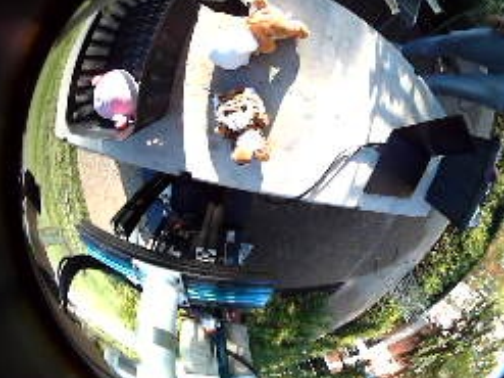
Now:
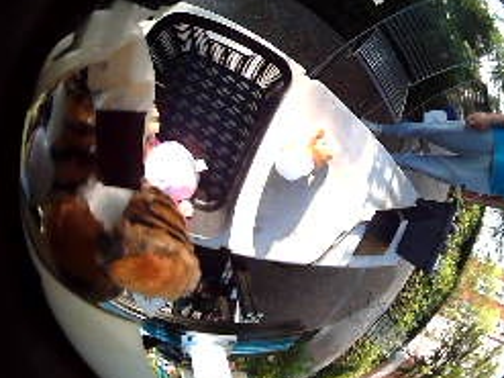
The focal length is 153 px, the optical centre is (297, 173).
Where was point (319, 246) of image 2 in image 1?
[309, 172]
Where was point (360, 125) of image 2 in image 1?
[343, 10]
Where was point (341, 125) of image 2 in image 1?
[312, 8]
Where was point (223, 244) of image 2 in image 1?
[181, 167]
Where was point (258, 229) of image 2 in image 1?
[213, 144]
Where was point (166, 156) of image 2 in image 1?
[107, 77]
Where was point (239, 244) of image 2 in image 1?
[196, 164]
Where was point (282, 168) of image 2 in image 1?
[213, 53]
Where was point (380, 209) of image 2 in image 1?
[398, 127]
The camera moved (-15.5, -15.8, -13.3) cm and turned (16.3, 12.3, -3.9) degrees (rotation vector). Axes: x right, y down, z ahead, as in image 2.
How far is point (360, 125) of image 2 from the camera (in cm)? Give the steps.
In image 1: (343, 10)
Lens distortion: too large to triangulate
Depth ~ 55.2 cm
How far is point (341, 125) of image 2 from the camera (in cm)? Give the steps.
In image 1: (312, 8)
Lens distortion: too large to triangulate
Depth ~ 50.8 cm
